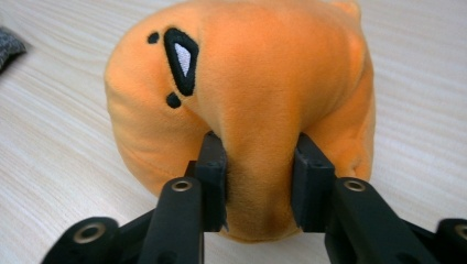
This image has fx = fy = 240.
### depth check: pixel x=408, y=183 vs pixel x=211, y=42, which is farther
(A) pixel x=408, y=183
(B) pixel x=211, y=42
(A)

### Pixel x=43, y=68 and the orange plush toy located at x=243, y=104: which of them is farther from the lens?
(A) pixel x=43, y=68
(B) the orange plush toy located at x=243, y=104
(A)

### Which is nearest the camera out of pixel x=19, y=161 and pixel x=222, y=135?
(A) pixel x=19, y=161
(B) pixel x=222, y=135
(B)

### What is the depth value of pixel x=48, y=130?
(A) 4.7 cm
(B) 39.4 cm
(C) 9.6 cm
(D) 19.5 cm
(D)

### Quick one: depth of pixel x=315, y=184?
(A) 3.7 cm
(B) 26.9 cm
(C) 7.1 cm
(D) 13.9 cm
(C)

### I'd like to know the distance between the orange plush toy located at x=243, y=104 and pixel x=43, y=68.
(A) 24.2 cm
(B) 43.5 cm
(A)

